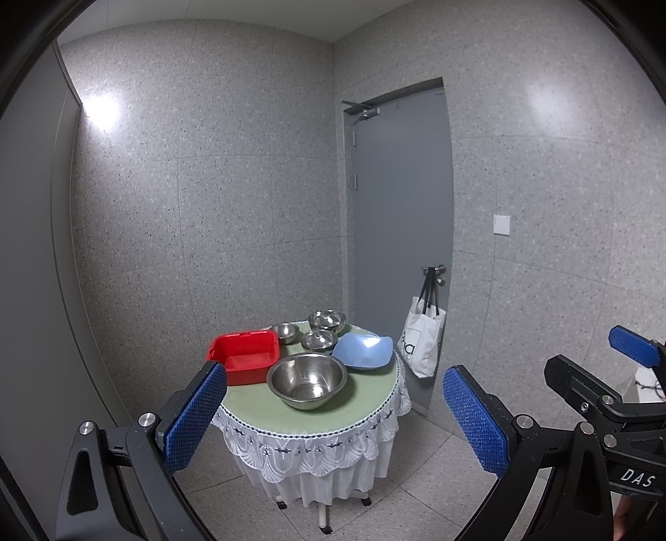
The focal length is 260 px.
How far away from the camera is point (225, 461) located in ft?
4.297

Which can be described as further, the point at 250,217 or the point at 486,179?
the point at 250,217

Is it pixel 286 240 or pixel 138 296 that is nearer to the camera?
pixel 138 296

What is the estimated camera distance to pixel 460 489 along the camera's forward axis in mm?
1035

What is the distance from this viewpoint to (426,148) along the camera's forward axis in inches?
53.49

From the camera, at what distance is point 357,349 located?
3.070ft

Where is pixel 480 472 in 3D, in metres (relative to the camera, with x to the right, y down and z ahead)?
(0.936, 1.155, 1.114)

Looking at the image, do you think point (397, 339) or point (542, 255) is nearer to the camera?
point (542, 255)

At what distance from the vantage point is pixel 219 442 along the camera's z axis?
1.464 meters

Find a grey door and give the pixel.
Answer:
(403, 233)

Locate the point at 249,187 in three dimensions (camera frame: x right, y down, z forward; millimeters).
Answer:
(-535, -667, 1578)

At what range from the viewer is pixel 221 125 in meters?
1.342

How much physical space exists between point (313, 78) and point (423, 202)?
140.4 centimetres

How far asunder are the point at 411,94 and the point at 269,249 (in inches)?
57.63

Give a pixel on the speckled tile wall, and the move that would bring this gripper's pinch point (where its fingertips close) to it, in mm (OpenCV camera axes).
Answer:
(208, 208), offset (-760, -531, 1307)

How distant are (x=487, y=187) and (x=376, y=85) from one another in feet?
3.652

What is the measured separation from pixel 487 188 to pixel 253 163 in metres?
1.433

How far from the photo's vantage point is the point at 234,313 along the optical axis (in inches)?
66.01

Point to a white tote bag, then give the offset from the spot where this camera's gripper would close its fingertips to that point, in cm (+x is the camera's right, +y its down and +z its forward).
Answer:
[421, 347], offset (56.6, 33.7, 139.7)

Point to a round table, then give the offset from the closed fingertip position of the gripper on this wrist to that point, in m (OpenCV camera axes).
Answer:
(374,399), offset (0.136, 0.309, 0.612)

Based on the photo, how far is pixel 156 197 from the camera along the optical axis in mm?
1223
